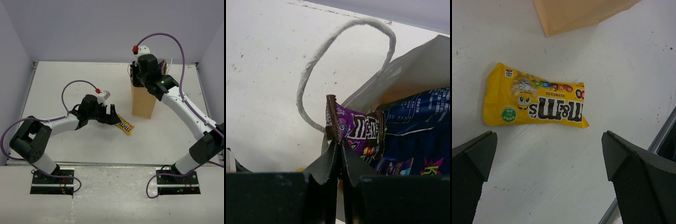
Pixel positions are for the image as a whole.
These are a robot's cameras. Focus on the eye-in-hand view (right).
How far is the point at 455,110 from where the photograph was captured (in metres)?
0.171

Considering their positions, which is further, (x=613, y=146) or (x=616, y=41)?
(x=616, y=41)

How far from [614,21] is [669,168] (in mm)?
302

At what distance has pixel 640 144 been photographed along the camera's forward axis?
36.3 cm

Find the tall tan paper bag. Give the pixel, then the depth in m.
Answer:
(577, 14), 0.178 m

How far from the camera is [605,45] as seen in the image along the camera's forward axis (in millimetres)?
300

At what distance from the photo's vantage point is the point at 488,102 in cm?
18.0

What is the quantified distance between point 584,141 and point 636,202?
18.3 cm

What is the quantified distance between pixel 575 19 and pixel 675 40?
387 mm

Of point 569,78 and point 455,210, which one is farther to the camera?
point 569,78

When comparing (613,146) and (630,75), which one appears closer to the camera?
(613,146)

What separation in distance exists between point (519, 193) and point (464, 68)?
15.0 centimetres

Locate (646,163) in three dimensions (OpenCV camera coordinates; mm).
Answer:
(36, 23, 81)

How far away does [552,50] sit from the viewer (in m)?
0.237

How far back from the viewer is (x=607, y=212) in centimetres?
30.5

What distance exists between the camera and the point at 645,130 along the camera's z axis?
374mm

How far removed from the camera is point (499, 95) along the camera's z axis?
0.184 metres

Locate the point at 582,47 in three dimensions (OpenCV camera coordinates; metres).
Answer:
(0.028, -0.095, 0.270)

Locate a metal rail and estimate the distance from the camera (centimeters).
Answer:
(671,126), 43.1 centimeters
